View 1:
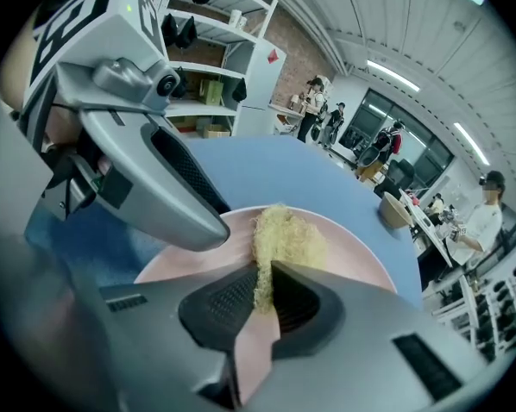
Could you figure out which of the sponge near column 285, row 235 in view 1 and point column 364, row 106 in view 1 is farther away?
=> Point column 364, row 106 in view 1
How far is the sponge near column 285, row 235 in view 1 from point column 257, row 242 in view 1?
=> 1 in
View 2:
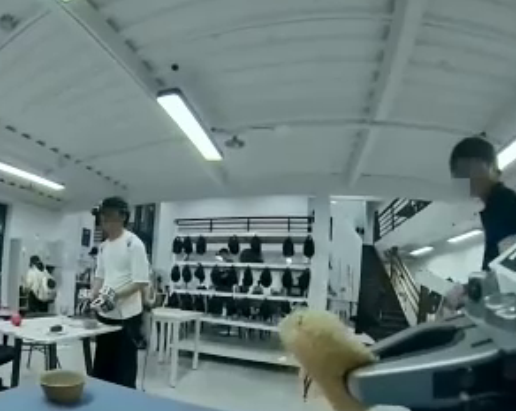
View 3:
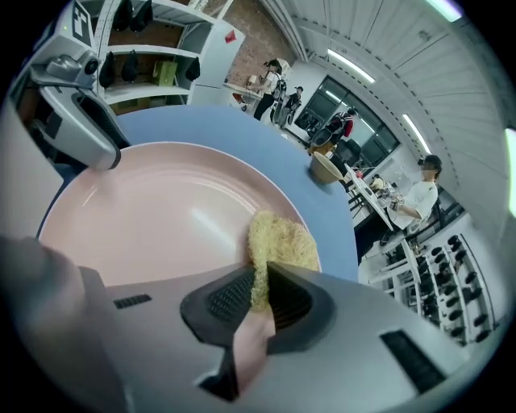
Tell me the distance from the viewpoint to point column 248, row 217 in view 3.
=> 6 in
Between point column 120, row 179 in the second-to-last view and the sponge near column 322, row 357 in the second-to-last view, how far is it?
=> 183 in
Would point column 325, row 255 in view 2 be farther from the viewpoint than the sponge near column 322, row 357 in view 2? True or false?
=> True
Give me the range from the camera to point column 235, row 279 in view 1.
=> 3 in
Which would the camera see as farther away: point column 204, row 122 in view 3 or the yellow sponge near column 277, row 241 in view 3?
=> Point column 204, row 122 in view 3
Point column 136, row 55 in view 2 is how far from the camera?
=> 78 in
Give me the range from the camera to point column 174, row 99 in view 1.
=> 44 in
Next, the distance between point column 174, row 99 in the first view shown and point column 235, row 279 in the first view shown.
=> 76 in
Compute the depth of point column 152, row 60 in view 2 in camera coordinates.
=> 82 in
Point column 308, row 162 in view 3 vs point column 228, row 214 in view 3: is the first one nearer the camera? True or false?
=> False
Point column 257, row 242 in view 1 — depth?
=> 4 in
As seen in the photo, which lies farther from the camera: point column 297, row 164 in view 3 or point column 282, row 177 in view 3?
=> Point column 297, row 164 in view 3
